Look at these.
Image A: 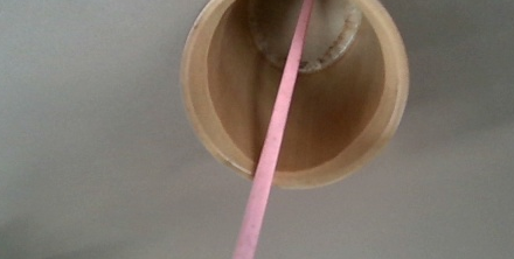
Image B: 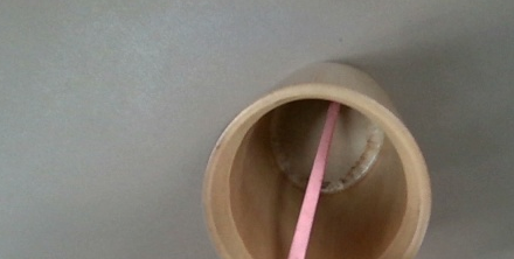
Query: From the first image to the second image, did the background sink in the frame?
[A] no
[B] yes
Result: B
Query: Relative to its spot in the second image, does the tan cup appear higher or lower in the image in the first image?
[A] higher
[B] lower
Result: A
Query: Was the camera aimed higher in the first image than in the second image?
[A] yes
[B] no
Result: B
